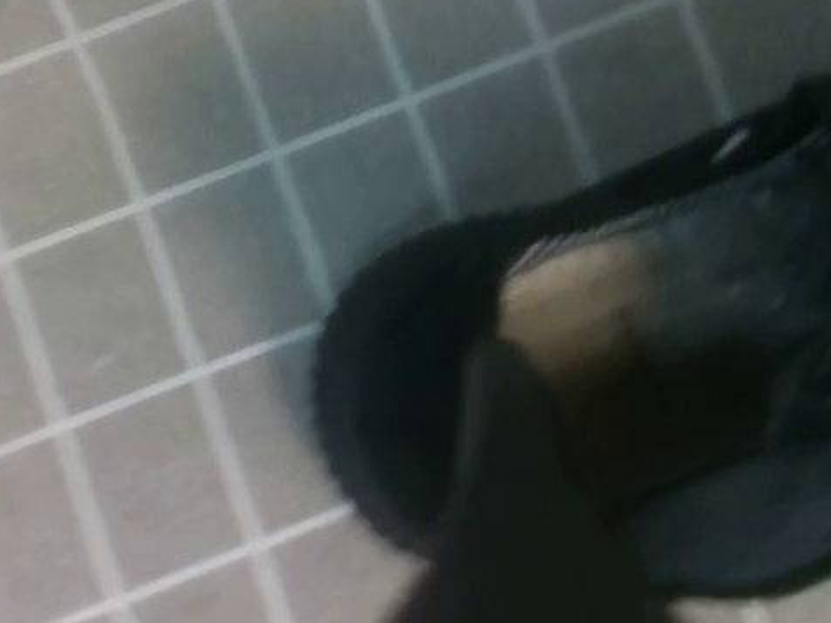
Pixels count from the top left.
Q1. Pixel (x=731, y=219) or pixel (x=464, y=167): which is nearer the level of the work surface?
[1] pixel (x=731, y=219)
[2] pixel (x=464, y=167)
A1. [2] pixel (x=464, y=167)

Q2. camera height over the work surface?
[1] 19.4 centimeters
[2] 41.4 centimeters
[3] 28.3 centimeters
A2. [3] 28.3 centimeters

